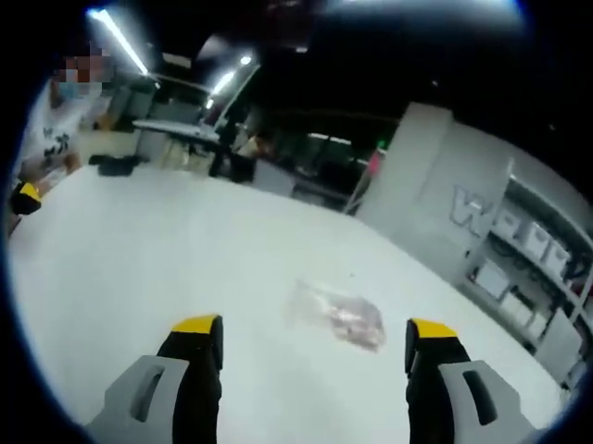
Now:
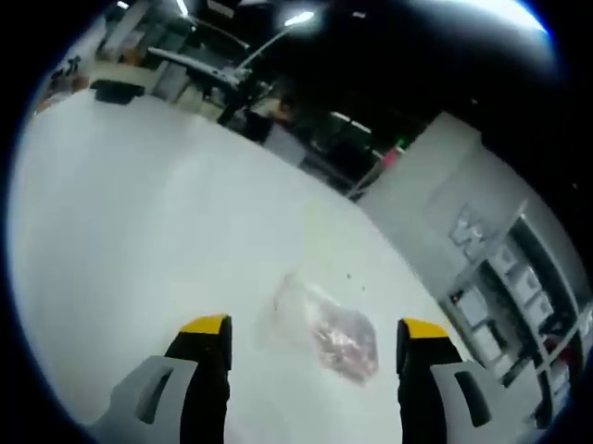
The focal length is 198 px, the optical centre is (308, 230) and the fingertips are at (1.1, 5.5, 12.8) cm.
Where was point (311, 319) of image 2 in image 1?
[322, 306]
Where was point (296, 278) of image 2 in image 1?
[305, 281]
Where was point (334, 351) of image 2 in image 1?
[344, 326]
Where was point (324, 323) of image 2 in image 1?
[333, 307]
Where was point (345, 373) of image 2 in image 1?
[357, 343]
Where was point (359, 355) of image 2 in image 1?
[366, 326]
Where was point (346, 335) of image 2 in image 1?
[353, 314]
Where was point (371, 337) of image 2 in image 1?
[375, 312]
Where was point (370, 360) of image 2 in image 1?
[376, 328]
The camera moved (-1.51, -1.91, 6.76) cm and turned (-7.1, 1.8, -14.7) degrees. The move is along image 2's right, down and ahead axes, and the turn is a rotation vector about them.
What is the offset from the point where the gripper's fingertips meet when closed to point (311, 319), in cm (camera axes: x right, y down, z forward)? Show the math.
Same point in image 1: (322, 306)
Lens distortion: small
Corrected for the turn = (322, 306) rotated by (7.1, -1.8, 14.7) degrees = (299, 279)
Shift in y = 279 - 319 = -40 px
Pixels from centre = 279 - 230 = 49 px
Depth = (focal length * move down - pixels from centre * move ahead) / shift = (198 * (-1.91) - 49 * 6.76) / (-40) = (-378.18 - 331.24) / (-40) = -709.42 / (-40) = 17.7 cm
Right of the camera ≈ 0.3 cm
Down from the camera ≈ 8.6 cm
Offset = (right, down, depth) - fingertips = (0.3, 8.6, 17.7) - (1.1, 5.5, 12.8) = (-0.8, 3.1, 4.9) cm
Between the fingers? no
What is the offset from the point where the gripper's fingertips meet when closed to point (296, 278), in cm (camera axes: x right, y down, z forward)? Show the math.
Same point in image 1: (305, 281)
Lens distortion: small
Corrected for the turn = (305, 281) rotated by (7.1, -1.8, 14.7) degrees = (289, 253)
Shift in y = 253 - 278 = -25 px
Pixels from centre = 253 - 230 = 23 px
Depth = (focal length * move down - pixels from centre * move ahead) / shift = (198 * (-1.91) - 23 * 6.76) / (-25) = (-378.18 - 155.48) / (-25) = -533.66 / (-25) = 21.3 cm
Right of the camera ≈ -1.2 cm
Down from the camera ≈ 5.4 cm
Offset = (right, down, depth) - fingertips = (-1.2, 5.4, 21.3) - (1.1, 5.5, 12.8) = (-2.3, -0.1, 8.5) cm
Between the fingers? no
